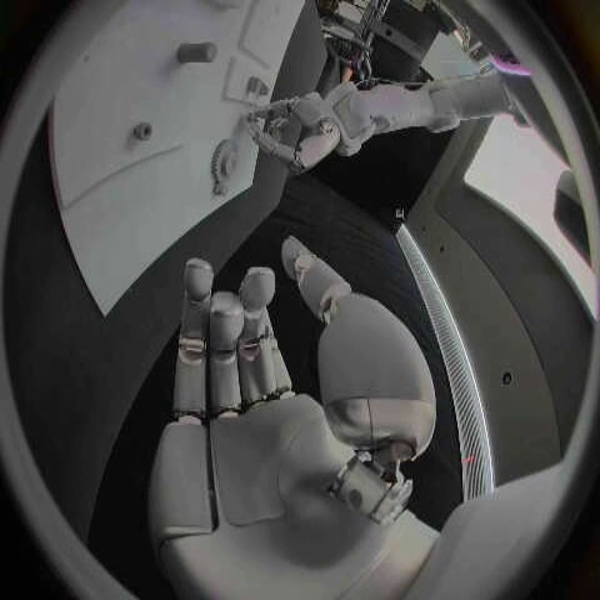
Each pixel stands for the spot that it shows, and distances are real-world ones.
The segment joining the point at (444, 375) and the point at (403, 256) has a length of 5 ft.
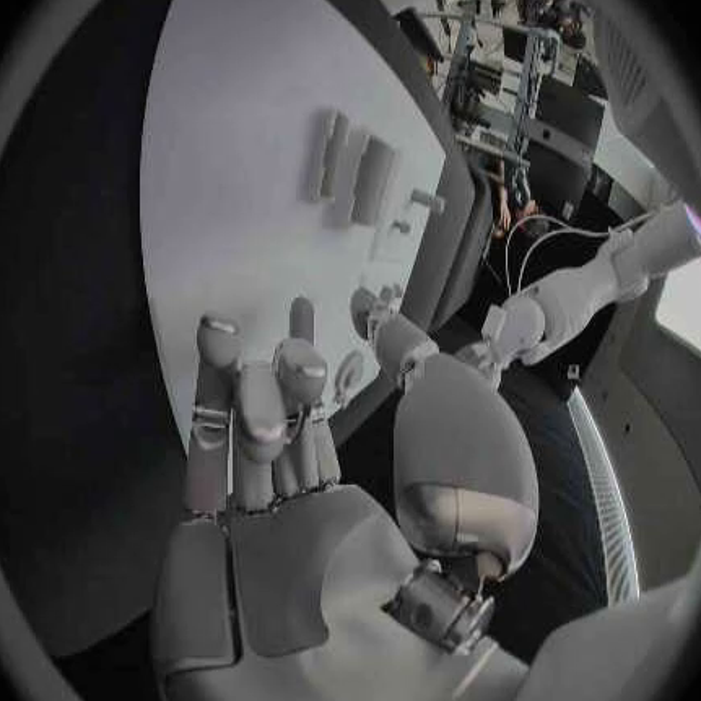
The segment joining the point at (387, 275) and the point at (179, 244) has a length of 1 ft.
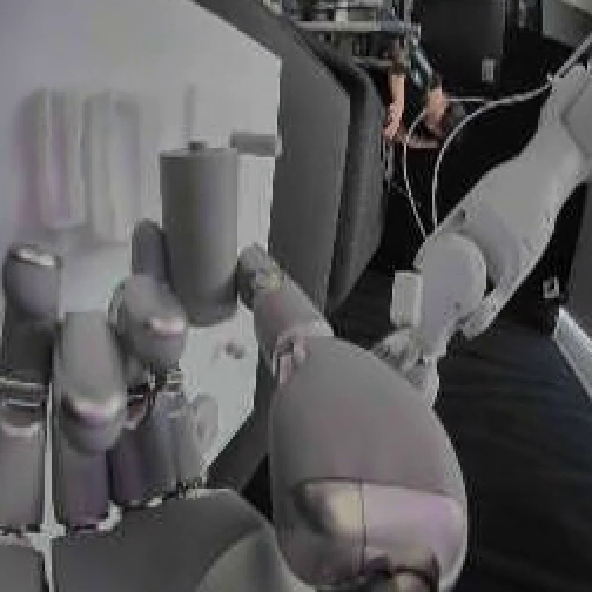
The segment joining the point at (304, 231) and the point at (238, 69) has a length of 1 ft.
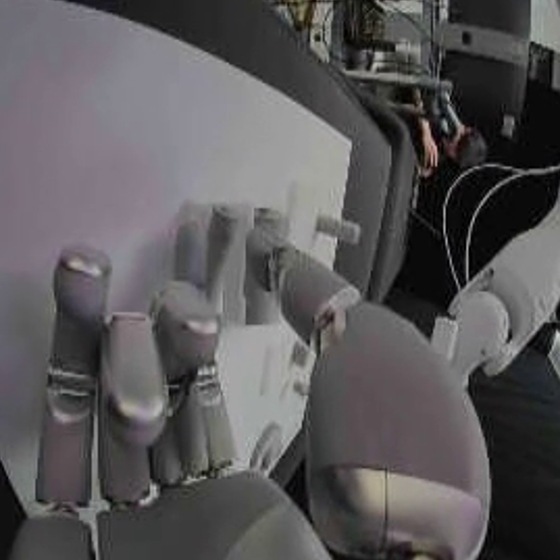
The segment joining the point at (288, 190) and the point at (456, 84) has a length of 4 ft.
